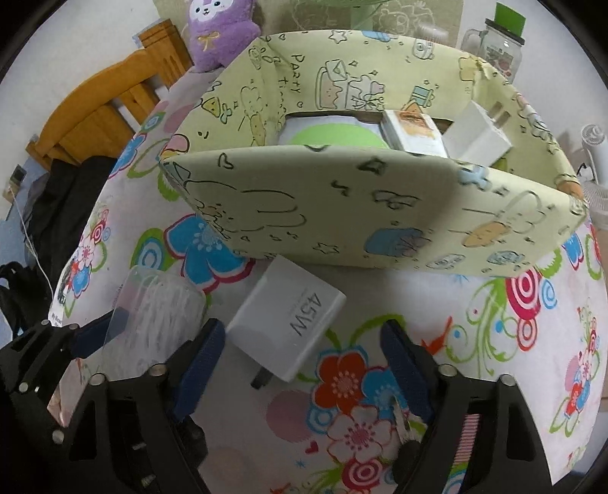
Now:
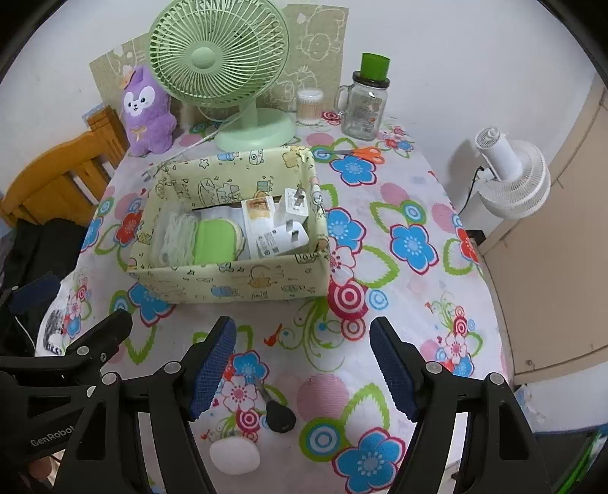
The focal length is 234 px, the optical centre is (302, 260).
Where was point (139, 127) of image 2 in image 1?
[209, 33]
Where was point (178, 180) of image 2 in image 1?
[286, 57]
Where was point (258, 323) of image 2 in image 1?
[414, 314]
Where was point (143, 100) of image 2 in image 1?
[217, 3]
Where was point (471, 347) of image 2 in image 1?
[593, 368]
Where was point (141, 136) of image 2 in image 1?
[211, 44]
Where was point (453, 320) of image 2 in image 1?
[590, 334]
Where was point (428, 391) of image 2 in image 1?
on the gripper
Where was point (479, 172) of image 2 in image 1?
[582, 169]
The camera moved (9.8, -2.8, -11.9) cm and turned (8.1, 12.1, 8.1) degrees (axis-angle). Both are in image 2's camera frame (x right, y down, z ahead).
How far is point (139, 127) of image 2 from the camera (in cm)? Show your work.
Match in image 1: (209, 33)
Lens distortion: too large to triangulate
Depth by eye ≈ 34.3 cm
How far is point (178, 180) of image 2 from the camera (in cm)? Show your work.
Match in image 1: (286, 57)
Lens distortion: too large to triangulate
Depth by eye ≈ 26.0 cm
